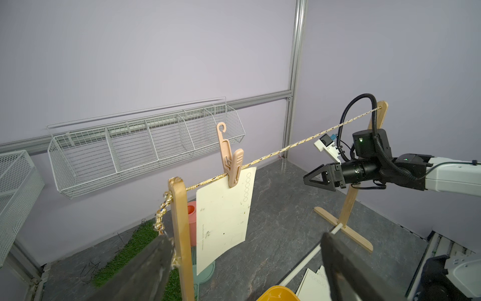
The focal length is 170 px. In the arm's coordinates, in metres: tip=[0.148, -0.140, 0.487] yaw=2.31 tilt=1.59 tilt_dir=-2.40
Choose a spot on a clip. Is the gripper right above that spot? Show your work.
Clip: at (231, 161)
Going straight down, the gripper lands: below the picture
Offset right in the picture: about -0.014 m
Offset up in the picture: about 0.111 m
Picture right, in the arm's axes = (cos(yaw), sin(yaw)) = (cos(2.31), sin(2.31)) = (-0.674, 0.739)
Picture up, in the arm's axes = (-sin(yaw), cos(yaw)) = (-0.739, -0.674)
Move = offset right * picture right + offset up * picture up = -0.014 * (-0.674, 0.739) + 0.111 * (-0.739, -0.674) = (-0.073, -0.085) m
Target = tip + move = (0.148, -0.140) + (-0.073, -0.085) = (0.075, -0.225) m
Distance to move = sqrt((-0.073)^2 + (-0.085)^2) = 0.112 m
Lined up (within 0.02 m)? 0.112 >= 0.02, so no
